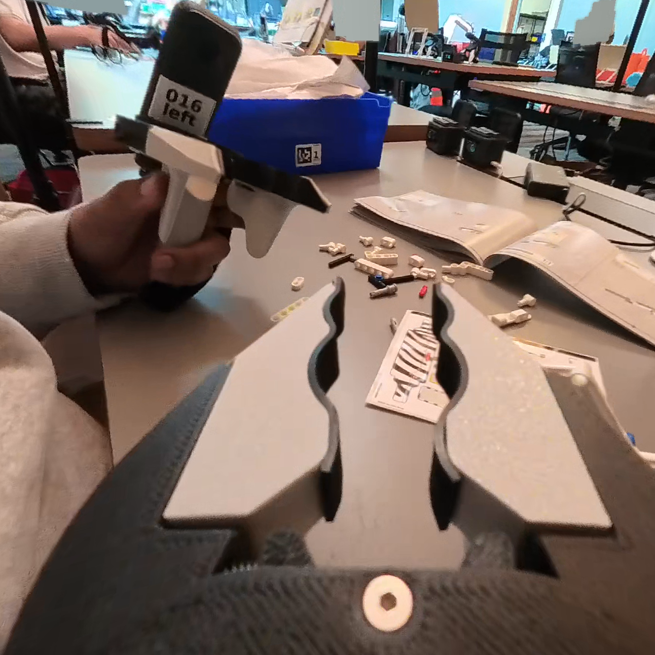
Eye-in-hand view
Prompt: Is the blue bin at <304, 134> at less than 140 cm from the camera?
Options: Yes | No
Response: Yes

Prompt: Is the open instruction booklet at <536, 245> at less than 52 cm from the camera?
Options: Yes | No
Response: Yes

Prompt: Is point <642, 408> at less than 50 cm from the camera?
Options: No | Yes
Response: Yes

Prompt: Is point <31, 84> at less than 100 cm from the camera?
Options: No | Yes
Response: No

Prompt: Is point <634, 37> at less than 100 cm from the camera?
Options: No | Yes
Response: No

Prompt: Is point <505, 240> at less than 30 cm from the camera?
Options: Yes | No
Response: No

